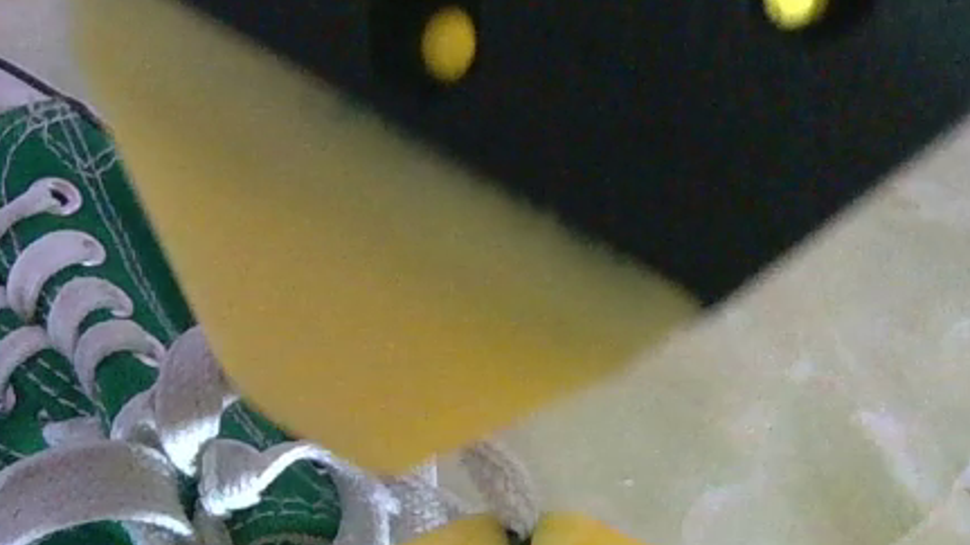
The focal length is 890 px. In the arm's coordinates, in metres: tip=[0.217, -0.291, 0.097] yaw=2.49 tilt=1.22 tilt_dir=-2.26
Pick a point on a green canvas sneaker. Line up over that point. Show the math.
Green canvas sneaker: pixel (19, 413)
Going straight down, the gripper lands at: (521, 507)
Offset right in the picture ≈ -0.078 m
Offset up in the picture ≈ 0.032 m
Picture right, in the arm's axes = (cos(yaw), sin(yaw)) = (cos(2.49), sin(2.49)) = (-0.795, 0.606)
Picture up, in the arm's axes = (-sin(yaw), cos(yaw)) = (-0.606, -0.795)
Move = offset right × picture right + offset up × picture up = -0.078 × (-0.795, 0.606) + 0.032 × (-0.606, -0.795) = (0.043, -0.073) m
Target = tip + move = (0.217, -0.291) + (0.043, -0.073) = (0.260, -0.364) m
Distance to move = √(0.043² + (-0.073)²) = 0.085 m
Lined up before the move (within 0.02 m)? 0.085 ≥ 0.02, so no
